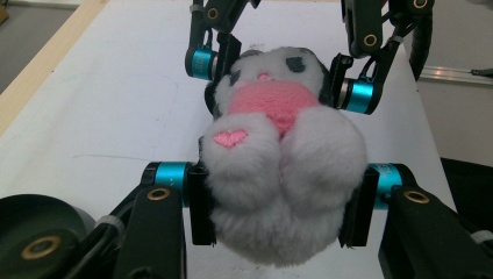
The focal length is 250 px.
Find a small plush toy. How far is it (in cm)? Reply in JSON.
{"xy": [285, 150], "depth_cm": 6.3}
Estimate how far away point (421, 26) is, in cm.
24.8
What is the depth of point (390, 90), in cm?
31.0
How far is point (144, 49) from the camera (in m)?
0.384
